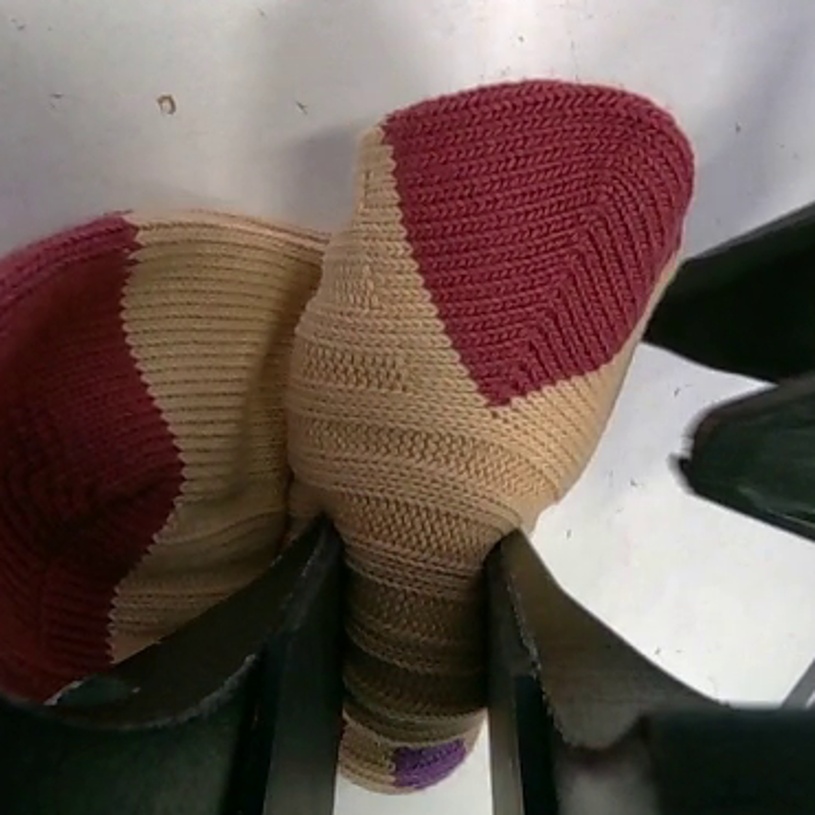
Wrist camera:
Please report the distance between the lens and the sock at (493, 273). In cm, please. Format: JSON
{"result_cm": 11.6}
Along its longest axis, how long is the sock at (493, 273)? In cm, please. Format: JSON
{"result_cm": 9.7}
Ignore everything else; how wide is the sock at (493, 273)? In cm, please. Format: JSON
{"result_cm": 4.6}
